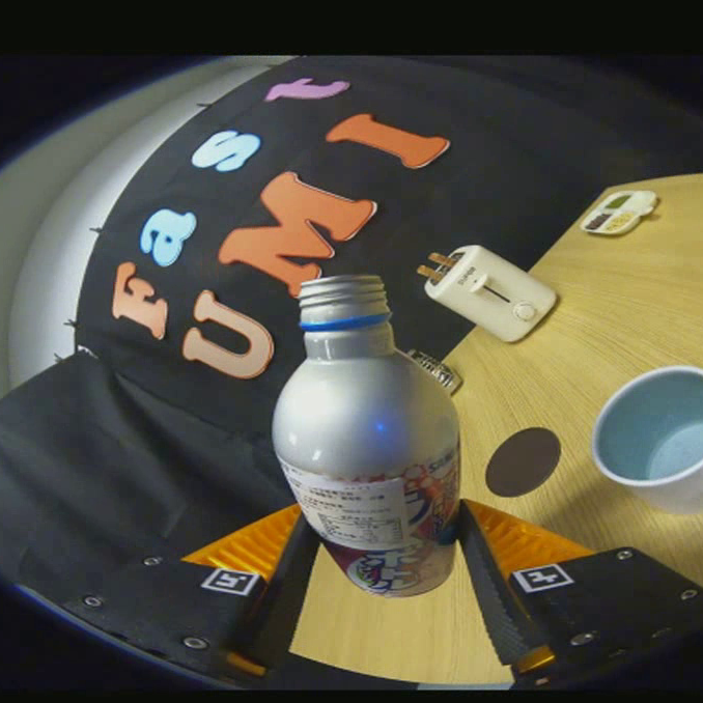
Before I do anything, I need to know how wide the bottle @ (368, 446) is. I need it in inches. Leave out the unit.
2.4
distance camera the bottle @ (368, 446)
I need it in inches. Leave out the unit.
3.7
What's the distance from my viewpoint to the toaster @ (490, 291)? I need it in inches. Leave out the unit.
16.6
